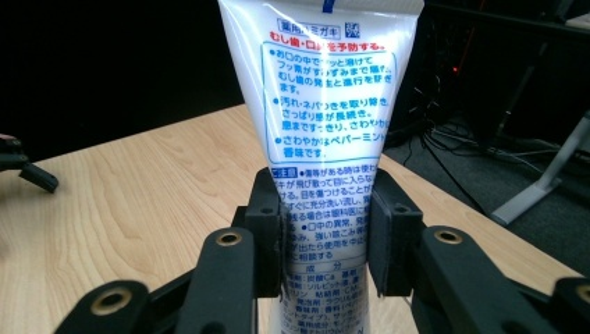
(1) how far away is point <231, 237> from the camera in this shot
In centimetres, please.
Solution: 7.0 cm
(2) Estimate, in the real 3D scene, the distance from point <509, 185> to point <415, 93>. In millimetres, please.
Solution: 681 mm
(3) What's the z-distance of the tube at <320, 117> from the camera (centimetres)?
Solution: 7.9 cm
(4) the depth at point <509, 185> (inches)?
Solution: 60.8 in
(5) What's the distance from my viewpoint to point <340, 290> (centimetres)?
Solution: 8.7 cm
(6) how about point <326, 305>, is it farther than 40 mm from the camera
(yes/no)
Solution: yes
